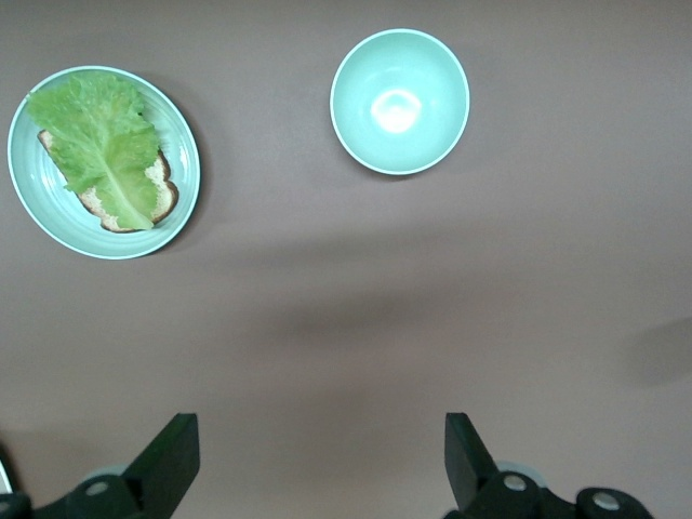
If I poke the green plate at pixel 54,208 on its left side, will it slide toward the centre of the photo?
A) yes
B) no
=> A) yes
If the photo were rotated a quarter turn counterclockwise, would the green plate at pixel 54,208 end up nearer the top or bottom?
A) bottom
B) top
=> A) bottom
